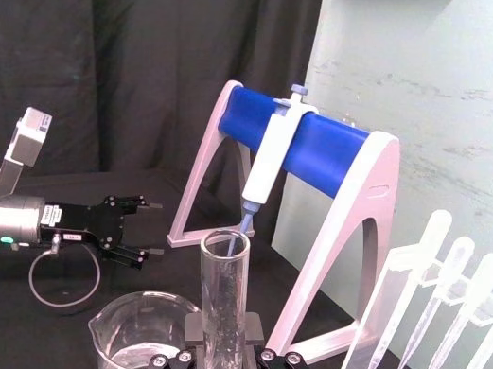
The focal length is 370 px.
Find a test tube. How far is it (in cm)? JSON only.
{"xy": [223, 269], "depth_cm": 12.3}
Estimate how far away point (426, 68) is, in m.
0.66
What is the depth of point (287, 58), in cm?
86.6
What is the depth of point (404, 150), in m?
0.72
